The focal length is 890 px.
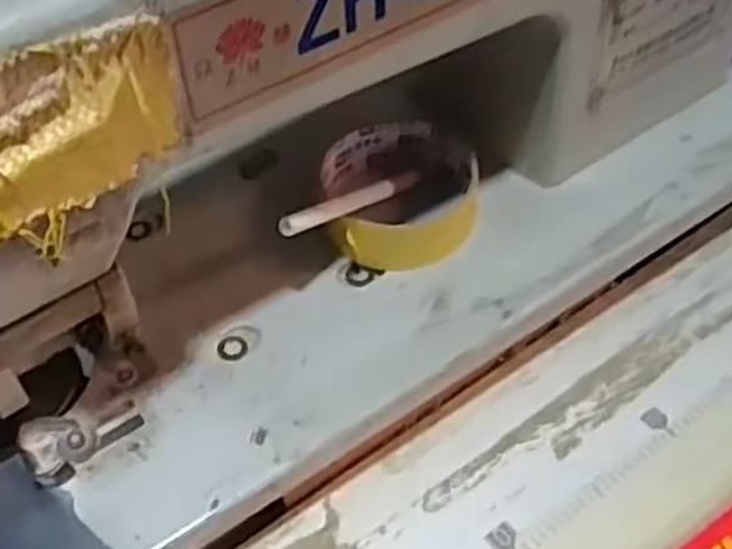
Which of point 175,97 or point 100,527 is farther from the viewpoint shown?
point 100,527

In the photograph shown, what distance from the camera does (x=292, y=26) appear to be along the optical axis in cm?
31.6

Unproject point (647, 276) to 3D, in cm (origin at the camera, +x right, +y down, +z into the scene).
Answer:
(15.7, 0.1, 52.1)

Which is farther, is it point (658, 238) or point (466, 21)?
point (658, 238)

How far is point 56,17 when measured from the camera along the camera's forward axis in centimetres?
26.1

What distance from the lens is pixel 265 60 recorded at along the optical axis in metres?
0.318

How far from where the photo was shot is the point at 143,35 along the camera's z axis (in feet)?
0.914

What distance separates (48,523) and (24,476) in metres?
0.025

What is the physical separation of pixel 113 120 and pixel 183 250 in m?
0.192

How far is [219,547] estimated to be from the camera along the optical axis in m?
0.411

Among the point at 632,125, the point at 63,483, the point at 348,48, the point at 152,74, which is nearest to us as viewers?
the point at 152,74

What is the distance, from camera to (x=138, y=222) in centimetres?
47.9

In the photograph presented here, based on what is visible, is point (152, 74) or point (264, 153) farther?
point (264, 153)

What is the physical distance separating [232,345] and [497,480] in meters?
0.143

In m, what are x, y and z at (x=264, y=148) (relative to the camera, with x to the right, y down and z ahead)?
(-0.060, -0.075, 0.525)

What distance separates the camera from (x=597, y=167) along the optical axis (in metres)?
0.501

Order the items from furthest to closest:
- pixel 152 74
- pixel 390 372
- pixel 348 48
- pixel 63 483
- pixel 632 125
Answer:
pixel 632 125 → pixel 390 372 → pixel 63 483 → pixel 348 48 → pixel 152 74

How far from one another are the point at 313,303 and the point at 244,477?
0.322 ft

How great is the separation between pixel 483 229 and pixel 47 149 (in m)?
0.252

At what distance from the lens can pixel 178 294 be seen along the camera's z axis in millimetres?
446

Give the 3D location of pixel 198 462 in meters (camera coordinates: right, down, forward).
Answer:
(-0.072, 0.082, 0.381)

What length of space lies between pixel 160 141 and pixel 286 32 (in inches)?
2.35

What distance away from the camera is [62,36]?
261 millimetres
